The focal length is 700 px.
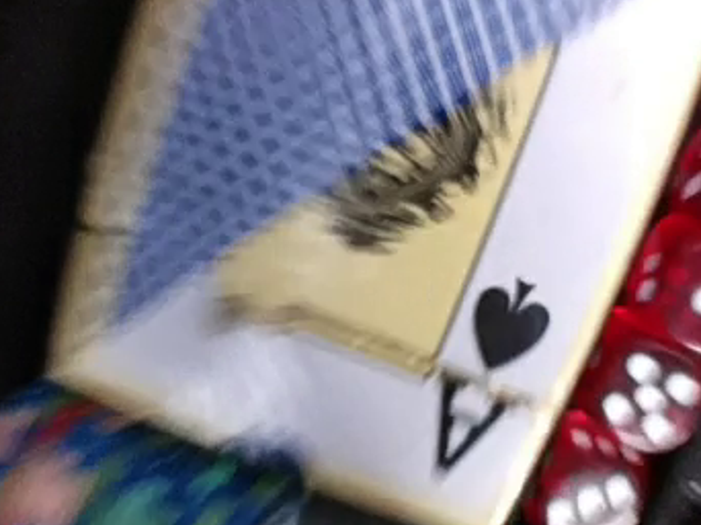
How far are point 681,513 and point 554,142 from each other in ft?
0.246

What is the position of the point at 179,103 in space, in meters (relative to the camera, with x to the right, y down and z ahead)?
(-0.022, -0.020, 0.086)

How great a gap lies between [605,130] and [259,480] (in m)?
0.068

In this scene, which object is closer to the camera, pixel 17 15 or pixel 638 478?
pixel 17 15

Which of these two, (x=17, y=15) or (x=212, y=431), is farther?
(x=212, y=431)

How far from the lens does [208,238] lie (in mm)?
89

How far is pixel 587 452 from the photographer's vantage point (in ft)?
0.325

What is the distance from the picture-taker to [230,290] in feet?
0.293

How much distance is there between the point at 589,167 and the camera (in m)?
0.081

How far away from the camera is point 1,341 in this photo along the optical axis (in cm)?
8.8

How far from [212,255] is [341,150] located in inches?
0.84

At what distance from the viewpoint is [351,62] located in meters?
0.082

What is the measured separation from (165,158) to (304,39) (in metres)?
0.023

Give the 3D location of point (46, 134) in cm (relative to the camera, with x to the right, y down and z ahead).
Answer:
(-3.8, -1.6, 8.0)

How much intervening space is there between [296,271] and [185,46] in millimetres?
32

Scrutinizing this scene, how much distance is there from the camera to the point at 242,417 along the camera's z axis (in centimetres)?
9.3

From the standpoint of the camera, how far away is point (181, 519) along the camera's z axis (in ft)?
0.302

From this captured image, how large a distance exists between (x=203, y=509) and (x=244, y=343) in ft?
0.084

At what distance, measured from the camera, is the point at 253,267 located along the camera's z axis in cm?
8.8

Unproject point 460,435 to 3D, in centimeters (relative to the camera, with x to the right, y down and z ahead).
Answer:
(1.5, 2.3, 8.9)
